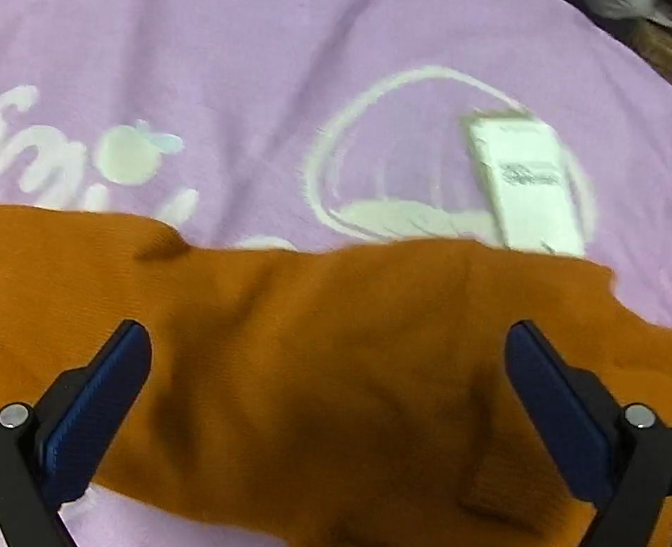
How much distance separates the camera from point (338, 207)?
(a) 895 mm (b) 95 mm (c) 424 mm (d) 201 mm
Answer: (d)
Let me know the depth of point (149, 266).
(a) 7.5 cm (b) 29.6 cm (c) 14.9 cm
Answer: (c)
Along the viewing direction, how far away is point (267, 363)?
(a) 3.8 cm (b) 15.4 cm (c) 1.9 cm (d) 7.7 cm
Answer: (b)
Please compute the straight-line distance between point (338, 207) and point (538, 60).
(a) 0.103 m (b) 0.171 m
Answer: (b)
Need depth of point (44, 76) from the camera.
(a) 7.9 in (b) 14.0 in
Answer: (a)
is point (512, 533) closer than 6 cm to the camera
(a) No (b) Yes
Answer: (a)
